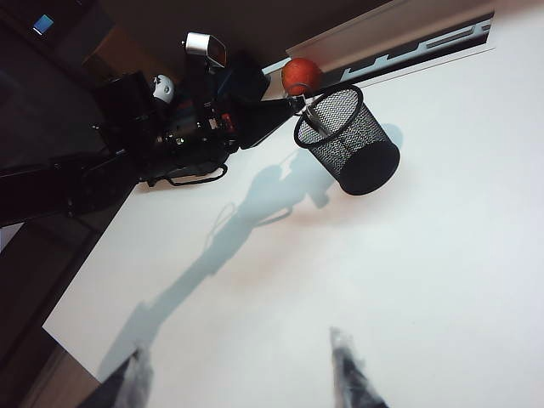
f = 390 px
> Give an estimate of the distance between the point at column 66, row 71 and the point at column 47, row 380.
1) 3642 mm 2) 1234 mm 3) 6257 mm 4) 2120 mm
4)
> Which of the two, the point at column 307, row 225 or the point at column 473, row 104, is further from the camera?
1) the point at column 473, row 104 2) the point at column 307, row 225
2)
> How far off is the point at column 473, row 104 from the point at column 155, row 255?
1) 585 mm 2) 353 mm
1)
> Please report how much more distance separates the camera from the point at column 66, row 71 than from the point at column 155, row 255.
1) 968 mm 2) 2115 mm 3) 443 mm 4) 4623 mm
2)
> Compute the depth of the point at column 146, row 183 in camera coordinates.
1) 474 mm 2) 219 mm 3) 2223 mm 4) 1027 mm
4)
